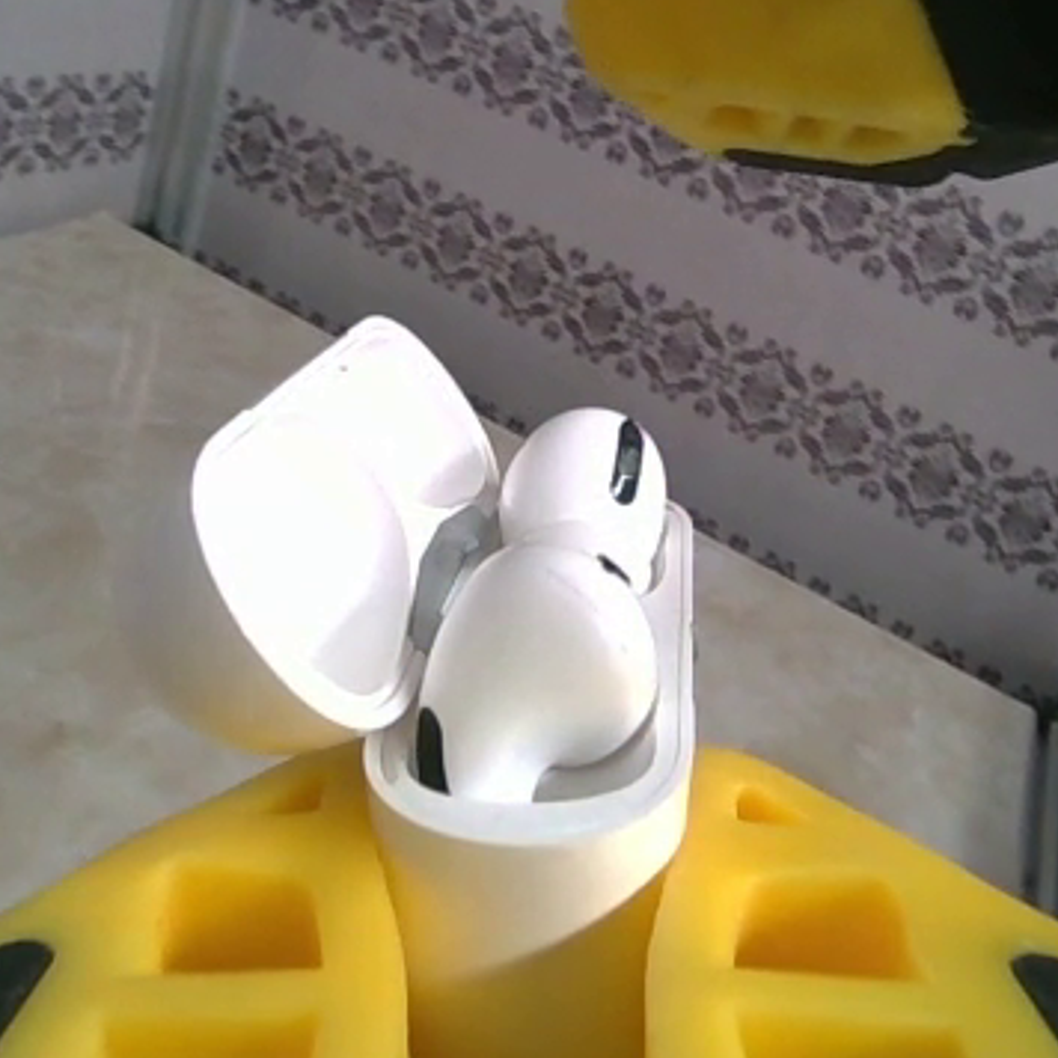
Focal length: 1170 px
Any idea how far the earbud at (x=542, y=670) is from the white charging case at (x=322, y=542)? It comes to 1.8 cm.
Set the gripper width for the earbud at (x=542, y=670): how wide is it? I'd put it at 1.4 cm.
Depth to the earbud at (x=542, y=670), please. It's 7.0 cm away.
